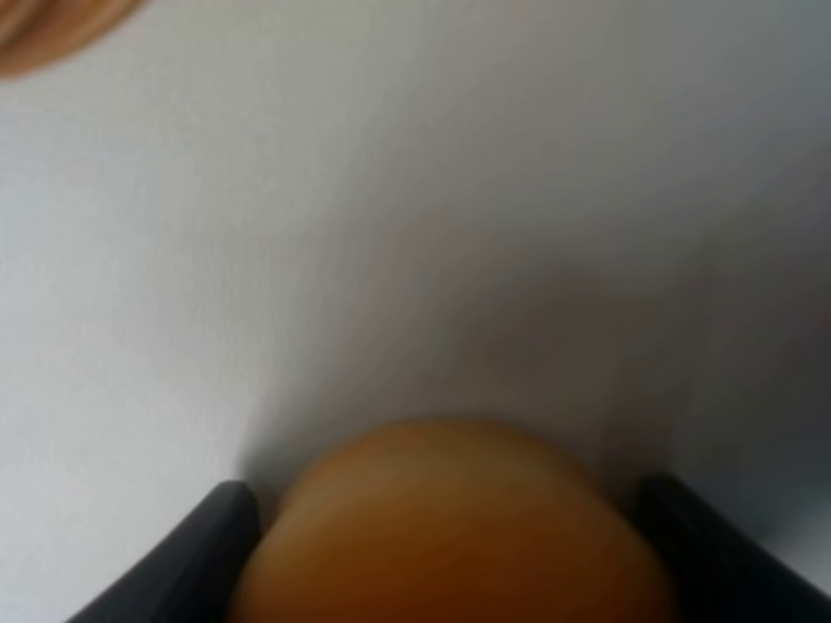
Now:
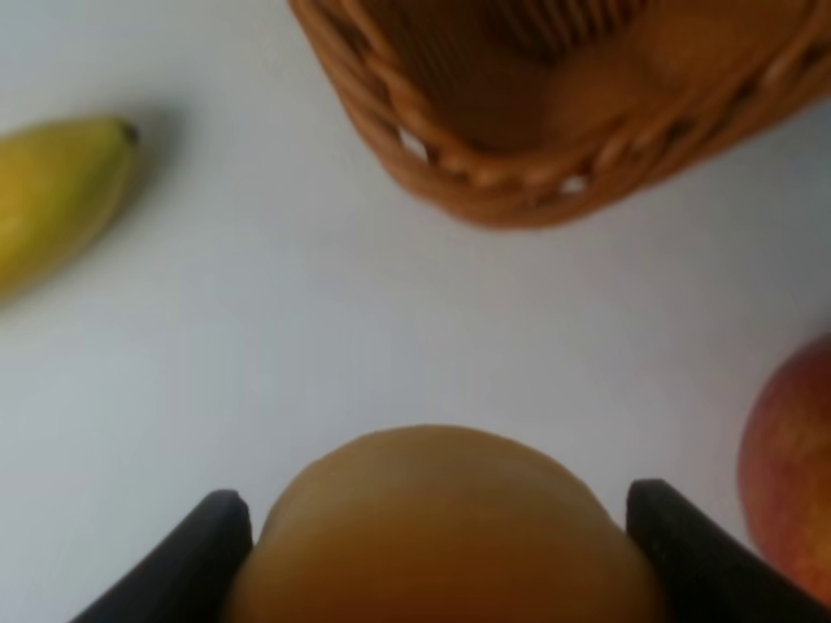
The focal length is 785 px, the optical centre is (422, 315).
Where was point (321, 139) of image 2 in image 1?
out of view
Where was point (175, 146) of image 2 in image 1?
out of view
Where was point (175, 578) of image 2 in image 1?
on the gripper
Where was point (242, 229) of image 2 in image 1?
out of view
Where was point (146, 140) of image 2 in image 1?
out of view
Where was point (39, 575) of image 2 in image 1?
out of view
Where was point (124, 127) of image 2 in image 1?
out of view
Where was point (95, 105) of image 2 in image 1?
out of view
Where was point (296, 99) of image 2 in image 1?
out of view
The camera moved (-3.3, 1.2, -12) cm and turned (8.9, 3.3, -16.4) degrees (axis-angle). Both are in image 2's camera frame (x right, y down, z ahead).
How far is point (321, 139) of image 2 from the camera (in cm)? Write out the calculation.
Match in image 1: out of view, so can't triangulate
Depth by eye ≈ 21.8 cm
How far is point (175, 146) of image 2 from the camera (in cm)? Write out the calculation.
Match in image 1: out of view, so can't triangulate
Depth by eye ≈ 22.2 cm
